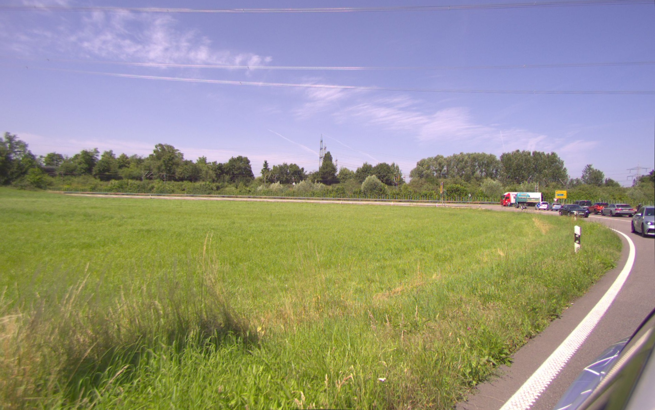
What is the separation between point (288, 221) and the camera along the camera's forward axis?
96.9 ft

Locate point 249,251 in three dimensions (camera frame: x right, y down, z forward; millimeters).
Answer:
(-3123, 2056, 14380)

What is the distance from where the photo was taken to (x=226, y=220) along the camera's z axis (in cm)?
2782

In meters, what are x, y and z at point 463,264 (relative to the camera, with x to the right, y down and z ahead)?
(5.33, 2.32, 12.83)

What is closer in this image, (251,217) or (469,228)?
(469,228)

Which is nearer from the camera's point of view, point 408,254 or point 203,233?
point 408,254

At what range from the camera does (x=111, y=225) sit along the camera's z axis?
2203 centimetres

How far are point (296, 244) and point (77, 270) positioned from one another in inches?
337

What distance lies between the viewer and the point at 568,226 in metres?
23.2

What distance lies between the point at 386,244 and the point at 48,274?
45.4ft

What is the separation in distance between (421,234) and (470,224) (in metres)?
10.6

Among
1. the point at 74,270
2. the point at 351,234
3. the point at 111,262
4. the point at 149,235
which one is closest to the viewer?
the point at 74,270

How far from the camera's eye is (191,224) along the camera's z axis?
23.6 metres

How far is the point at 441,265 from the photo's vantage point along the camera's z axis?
1306cm

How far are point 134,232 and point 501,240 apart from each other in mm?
21886

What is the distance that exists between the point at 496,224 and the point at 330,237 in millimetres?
20152

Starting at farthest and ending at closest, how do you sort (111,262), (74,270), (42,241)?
(42,241)
(111,262)
(74,270)

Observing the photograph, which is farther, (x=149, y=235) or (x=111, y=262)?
(x=149, y=235)

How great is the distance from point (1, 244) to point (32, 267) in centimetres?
524

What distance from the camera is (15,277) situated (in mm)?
9596

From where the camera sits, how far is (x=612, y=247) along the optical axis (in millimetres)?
9809

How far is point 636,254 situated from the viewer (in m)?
9.97

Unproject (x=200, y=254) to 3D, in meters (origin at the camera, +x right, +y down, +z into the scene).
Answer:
(-4.84, 2.01, 13.31)
